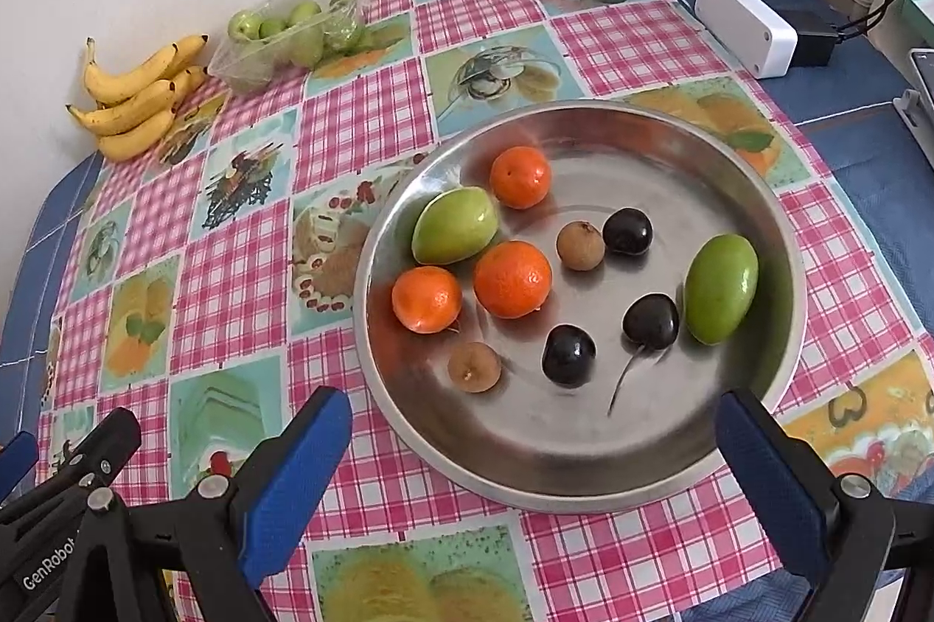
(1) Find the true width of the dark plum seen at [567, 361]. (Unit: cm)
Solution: 2.4 cm.
